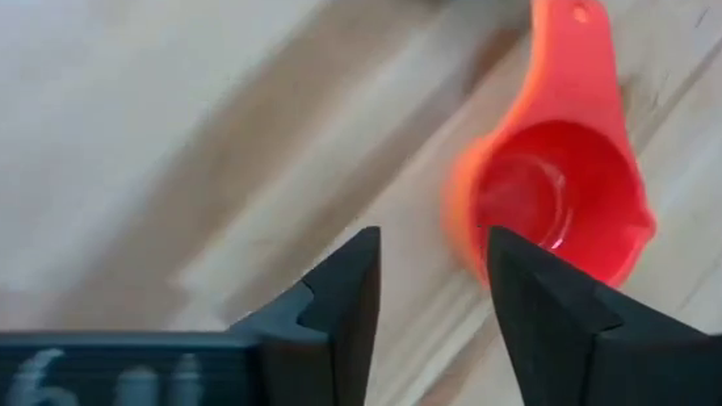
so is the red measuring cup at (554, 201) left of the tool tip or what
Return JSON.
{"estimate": false}
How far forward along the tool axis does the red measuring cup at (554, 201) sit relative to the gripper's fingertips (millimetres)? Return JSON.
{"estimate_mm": 103}
